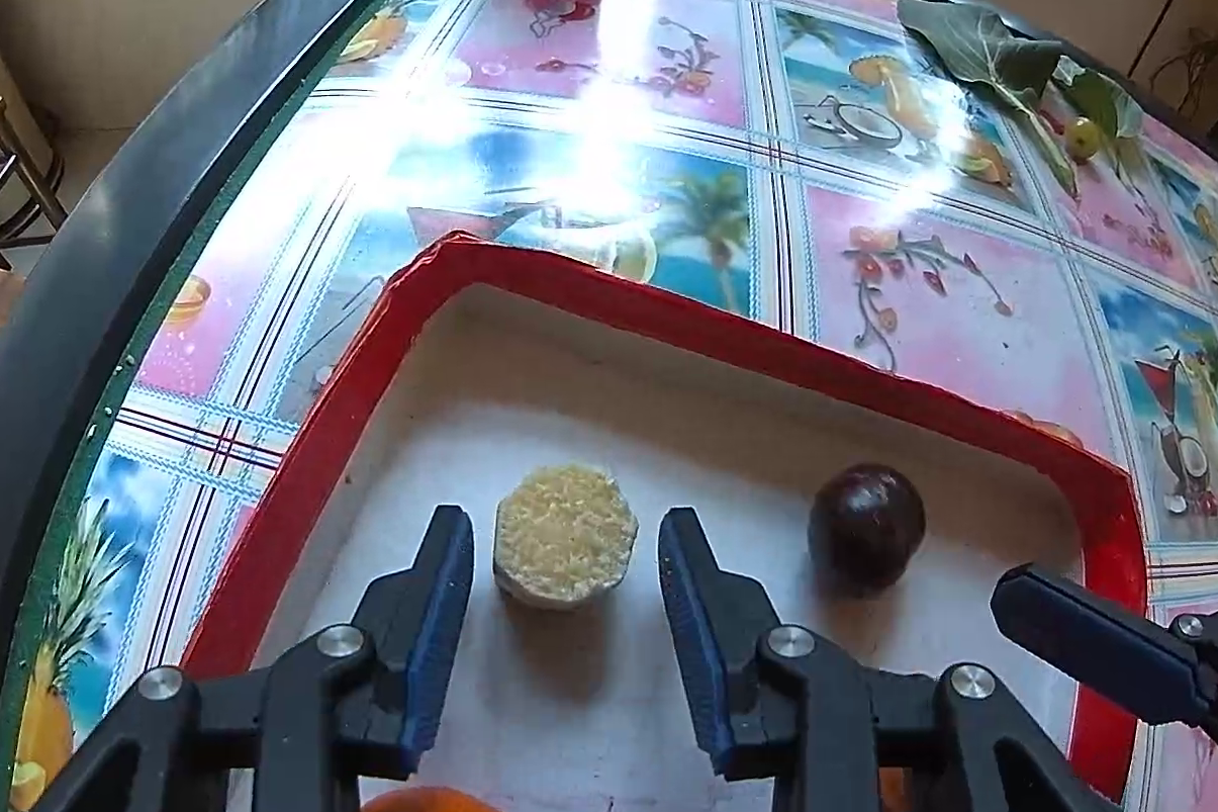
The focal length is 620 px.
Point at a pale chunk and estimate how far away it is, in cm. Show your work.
Pixel: (565, 551)
Opposite edges: (561, 609), (569, 463)
Size in the image = √((569 - 561)² + (609 - 463)²) = 146 px
Real size ≈ 2.6 cm
Depth = focal length × real size / size in the image = 620 × 2.6 / 146 = 11.0 cm
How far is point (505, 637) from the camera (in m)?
0.118
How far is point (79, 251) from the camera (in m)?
0.162
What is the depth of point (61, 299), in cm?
15.1
